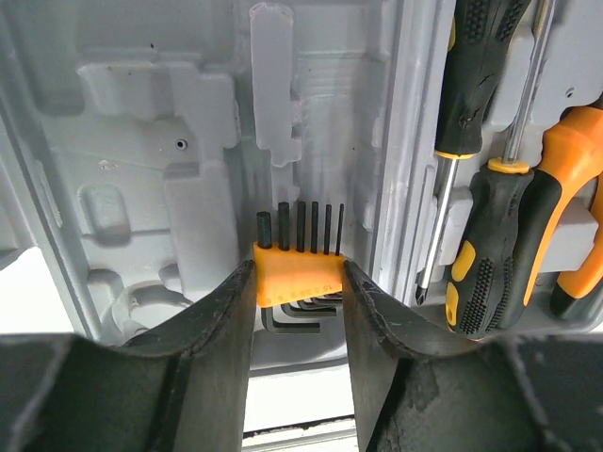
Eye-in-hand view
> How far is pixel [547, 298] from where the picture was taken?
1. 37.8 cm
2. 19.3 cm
2
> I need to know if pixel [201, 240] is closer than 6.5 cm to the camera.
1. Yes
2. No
2
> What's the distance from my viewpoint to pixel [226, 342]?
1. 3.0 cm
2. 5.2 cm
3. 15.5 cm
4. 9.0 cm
4
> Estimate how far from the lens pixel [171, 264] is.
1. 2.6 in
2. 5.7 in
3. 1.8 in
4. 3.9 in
2
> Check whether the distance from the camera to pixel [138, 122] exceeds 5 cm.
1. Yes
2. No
1
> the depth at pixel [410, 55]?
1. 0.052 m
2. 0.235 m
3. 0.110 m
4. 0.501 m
3
